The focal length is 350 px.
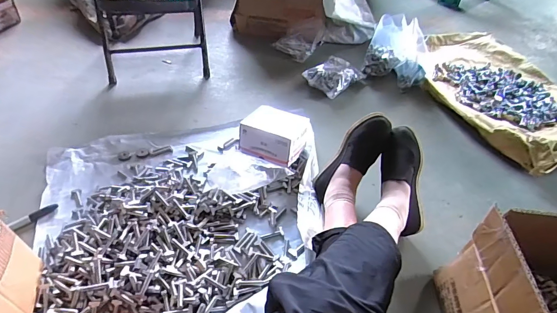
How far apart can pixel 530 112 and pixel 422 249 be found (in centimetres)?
66.8

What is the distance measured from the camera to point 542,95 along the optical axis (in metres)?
1.190

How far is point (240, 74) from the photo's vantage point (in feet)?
4.114

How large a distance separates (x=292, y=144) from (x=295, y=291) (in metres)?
0.486

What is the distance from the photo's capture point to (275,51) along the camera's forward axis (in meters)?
1.373

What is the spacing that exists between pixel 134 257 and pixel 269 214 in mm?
303

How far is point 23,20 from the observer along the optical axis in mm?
1407

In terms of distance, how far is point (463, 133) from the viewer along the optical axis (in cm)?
105.4

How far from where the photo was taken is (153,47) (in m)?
1.346

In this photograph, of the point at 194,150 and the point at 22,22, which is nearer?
the point at 194,150

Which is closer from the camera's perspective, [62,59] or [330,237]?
[330,237]

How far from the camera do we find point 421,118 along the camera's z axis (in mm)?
1113

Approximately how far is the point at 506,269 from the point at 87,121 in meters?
1.059

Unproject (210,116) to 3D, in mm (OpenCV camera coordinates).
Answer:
(-210, -125, 1077)

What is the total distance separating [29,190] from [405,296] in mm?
894

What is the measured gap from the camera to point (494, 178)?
0.932 m

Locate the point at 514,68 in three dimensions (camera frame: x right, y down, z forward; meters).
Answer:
(0.880, -0.327, 1.297)

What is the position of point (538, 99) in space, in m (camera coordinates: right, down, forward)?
(0.877, -0.194, 1.173)

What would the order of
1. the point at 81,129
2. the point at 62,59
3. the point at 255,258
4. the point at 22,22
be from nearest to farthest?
the point at 255,258 < the point at 81,129 < the point at 62,59 < the point at 22,22

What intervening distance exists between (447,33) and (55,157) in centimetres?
154.2

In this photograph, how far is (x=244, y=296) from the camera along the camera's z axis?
67.1cm

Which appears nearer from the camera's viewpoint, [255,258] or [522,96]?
[255,258]

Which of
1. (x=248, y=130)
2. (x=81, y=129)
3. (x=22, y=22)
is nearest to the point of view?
(x=248, y=130)
